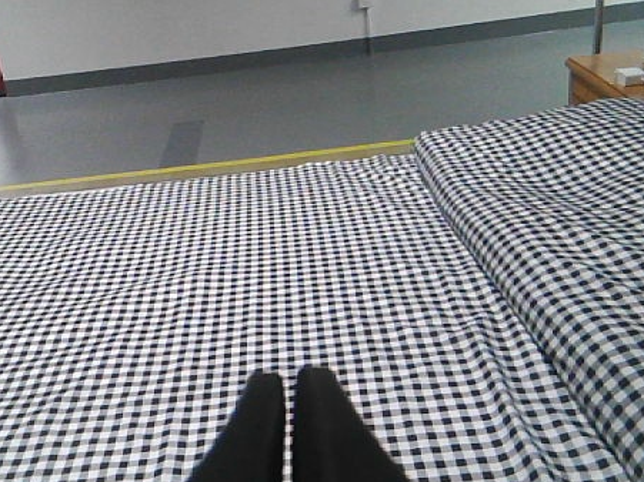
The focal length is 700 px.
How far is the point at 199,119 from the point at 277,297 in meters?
2.798

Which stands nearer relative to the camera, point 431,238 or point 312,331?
point 312,331

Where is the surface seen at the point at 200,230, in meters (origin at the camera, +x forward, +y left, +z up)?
(1.251, 0.216, 0.019)

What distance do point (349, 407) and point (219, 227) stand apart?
117.1cm

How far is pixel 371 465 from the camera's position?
0.284 feet

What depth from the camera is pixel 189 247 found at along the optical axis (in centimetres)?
119.4

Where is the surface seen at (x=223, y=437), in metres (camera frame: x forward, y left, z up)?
(0.092, 0.013, -0.026)

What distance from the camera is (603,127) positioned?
1265 mm

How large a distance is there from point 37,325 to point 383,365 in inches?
19.92

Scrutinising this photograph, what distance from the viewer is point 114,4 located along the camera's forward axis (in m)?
4.277

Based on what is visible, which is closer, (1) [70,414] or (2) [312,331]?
(1) [70,414]

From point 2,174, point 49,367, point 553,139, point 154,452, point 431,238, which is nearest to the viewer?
point 154,452

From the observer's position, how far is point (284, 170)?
1.488 m

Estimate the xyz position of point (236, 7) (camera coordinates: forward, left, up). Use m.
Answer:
(4.342, 0.527, 1.435)

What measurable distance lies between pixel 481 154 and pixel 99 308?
711 mm

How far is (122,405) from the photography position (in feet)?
2.716

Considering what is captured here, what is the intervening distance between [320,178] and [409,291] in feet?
1.562

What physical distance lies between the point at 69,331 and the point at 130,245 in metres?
0.264

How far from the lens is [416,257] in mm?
1085

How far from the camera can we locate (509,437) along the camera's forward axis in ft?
2.370

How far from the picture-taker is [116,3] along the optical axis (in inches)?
168.22

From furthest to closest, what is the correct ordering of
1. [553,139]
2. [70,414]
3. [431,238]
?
[553,139] > [431,238] > [70,414]

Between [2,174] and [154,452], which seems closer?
[154,452]
